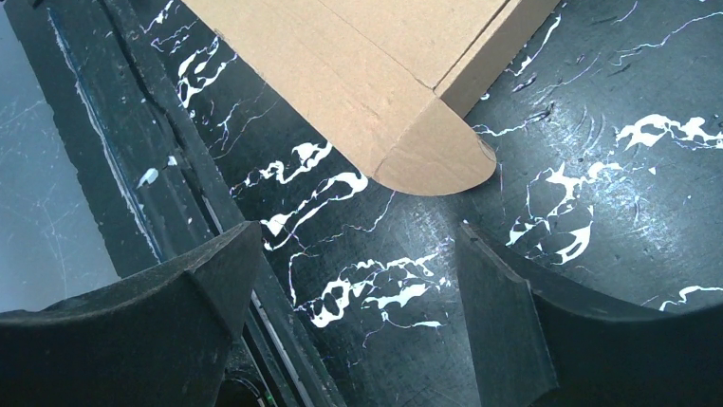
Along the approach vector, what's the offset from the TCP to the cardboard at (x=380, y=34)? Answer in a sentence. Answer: For the fingertips to be even with the cardboard at (x=380, y=34), the arm must advance 5.2 in.
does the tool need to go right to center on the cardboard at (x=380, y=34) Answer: Yep.
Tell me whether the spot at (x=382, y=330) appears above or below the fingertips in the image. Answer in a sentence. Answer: In the image, the spot at (x=382, y=330) is below the fingertips.
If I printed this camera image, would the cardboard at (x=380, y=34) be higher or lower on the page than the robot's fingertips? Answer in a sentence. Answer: In the camera image, the cardboard at (x=380, y=34) appears higher than the robot's fingertips.
